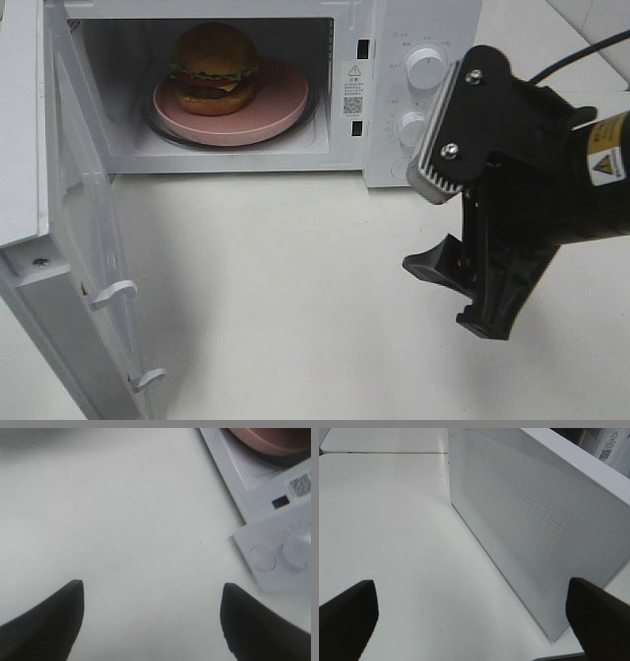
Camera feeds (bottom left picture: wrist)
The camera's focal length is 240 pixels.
**How far does the hand have to reach forward to get level with the pink plate seen at (x=272, y=437)?**
28.7cm

**What horizontal-and-vertical displacement aligns the gripper with the pink plate seen at (x=272, y=437)?**
17.9cm to the right, 7.9cm up

